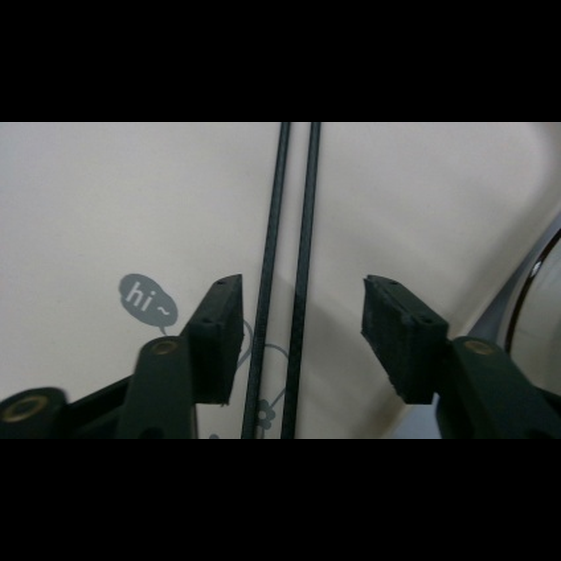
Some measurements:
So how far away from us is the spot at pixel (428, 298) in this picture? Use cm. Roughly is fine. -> 12
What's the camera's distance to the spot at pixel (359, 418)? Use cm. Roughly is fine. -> 12
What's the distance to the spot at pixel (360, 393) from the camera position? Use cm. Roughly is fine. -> 12
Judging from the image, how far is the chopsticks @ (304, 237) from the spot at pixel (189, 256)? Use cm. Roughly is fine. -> 5
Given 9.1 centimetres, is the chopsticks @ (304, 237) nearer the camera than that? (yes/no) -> no
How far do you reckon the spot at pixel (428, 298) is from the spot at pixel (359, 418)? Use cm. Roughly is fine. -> 6
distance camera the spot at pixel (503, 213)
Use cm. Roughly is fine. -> 13
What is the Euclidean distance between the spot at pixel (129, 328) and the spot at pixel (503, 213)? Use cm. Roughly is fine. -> 18
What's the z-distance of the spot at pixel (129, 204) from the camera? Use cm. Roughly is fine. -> 14
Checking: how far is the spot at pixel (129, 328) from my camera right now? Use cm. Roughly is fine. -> 13
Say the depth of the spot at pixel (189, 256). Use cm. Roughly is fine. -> 13
